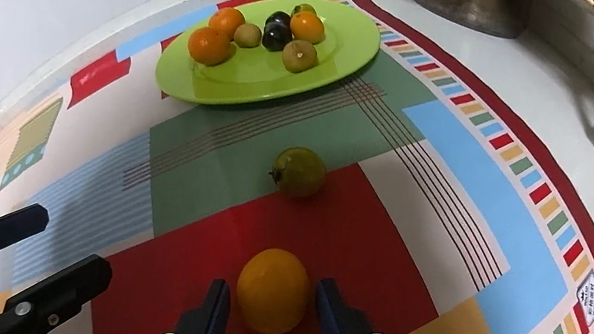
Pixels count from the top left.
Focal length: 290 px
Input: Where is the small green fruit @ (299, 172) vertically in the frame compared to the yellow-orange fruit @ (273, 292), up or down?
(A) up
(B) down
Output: A
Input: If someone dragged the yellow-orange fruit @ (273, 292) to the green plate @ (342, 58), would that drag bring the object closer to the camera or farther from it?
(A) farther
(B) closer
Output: A
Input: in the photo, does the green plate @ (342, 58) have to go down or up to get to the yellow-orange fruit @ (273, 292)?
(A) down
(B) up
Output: A
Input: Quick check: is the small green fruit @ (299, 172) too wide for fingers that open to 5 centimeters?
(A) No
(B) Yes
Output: A
